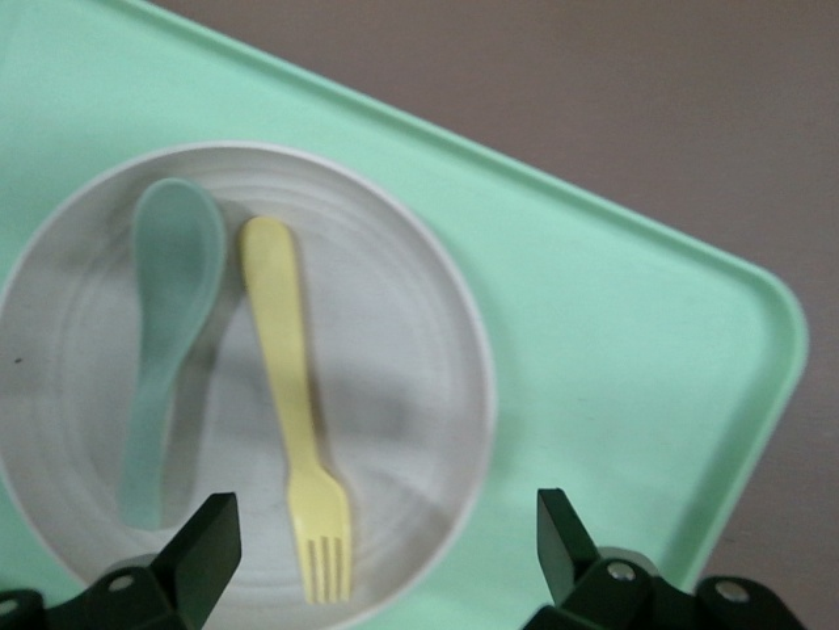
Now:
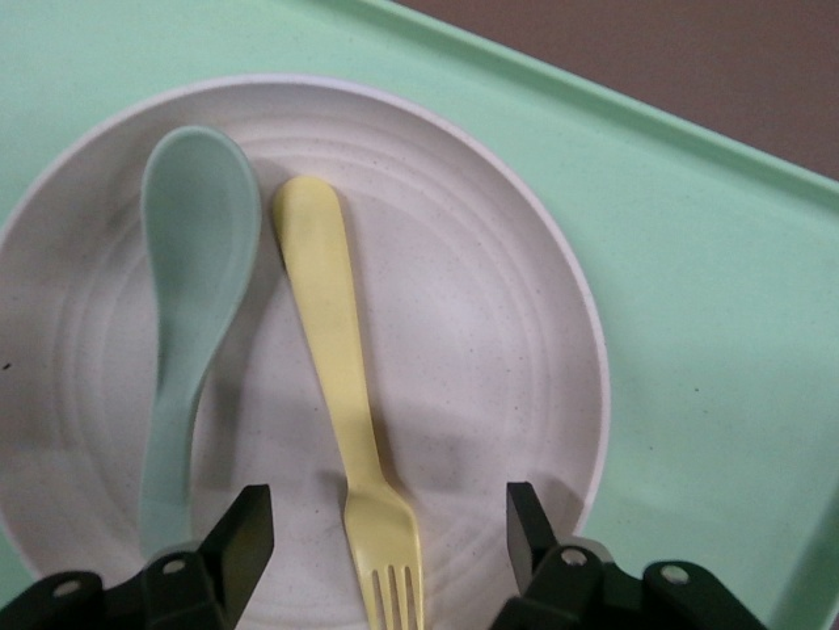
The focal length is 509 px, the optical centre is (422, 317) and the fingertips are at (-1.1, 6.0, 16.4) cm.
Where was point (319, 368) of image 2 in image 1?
[269, 371]
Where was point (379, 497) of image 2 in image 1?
[316, 479]
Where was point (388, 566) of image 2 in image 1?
[322, 537]
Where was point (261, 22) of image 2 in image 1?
[234, 93]
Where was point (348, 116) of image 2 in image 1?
[298, 171]
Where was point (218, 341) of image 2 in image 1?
[188, 346]
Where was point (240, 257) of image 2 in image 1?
[209, 282]
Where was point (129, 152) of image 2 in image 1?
[123, 195]
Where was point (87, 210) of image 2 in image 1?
[89, 237]
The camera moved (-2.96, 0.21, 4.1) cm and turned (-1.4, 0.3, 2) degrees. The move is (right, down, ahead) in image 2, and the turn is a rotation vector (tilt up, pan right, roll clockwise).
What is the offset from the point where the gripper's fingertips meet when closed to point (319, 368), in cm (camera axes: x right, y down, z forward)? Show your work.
In image 1: (269, 371)
Lens distortion: small
With the camera's turn undone = (269, 371) rotated by (1.4, -0.3, -2) degrees = (268, 364)
Shift in x = 268 − 319 = -51 px
Pixels from centre = 268 − 422 = -154 px
Depth = (focal length × move right − pixels from centre × move ahead) ÷ shift = (509 × (-2.96) − (-154) × 4.1) ÷ (-51) = (-1506.64 − (-631.4)) ÷ (-51) = -875.24 ÷ (-51) = 17.2 cm
Right of the camera = (x − centre x) × depth ÷ focal length = (319 − 422) × 17.2 ÷ 509 = -3.5 cm
Down from the camera = (y − centre y) × depth ÷ focal length = (368 − 317) × 17.2 ÷ 509 = 1.7 cm
Offset = (right, down, depth) − fingertips = (-3.5, 1.7, 17.2) − (-1.1, 6.0, 16.4) = (-2.4, -4.3, 0.8) cm
Between the fingers? no
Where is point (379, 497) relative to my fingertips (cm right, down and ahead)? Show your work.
In image 1: (316, 479)
Lens distortion: small
With the camera's turn undone = (316, 479) rotated by (1.4, -0.3, -2) degrees = (319, 469)
Shift in x = 319 − 379 = -60 px
Pixels from centre = 319 − 422 = -103 px
Depth = (focal length × move right − pixels from centre × move ahead) ÷ shift = (509 × (-2.96) − (-103) × 4.1) ÷ (-60) = (-1506.64 − (-422.3)) ÷ (-60) = -1084.34 ÷ (-60) = 18.1 cm
Right of the camera = (x − centre x) × depth ÷ focal length = (379 − 422) × 18.1 ÷ 509 = -1.5 cm
Down from the camera = (y − centre y) × depth ÷ focal length = (497 − 317) × 18.1 ÷ 509 = 6.4 cm
Offset = (right, down, depth) − fingertips = (-1.5, 6.4, 18.1) − (-1.1, 6.0, 16.4) = (-0.4, 0.4, 1.7) cm
Between the fingers? no
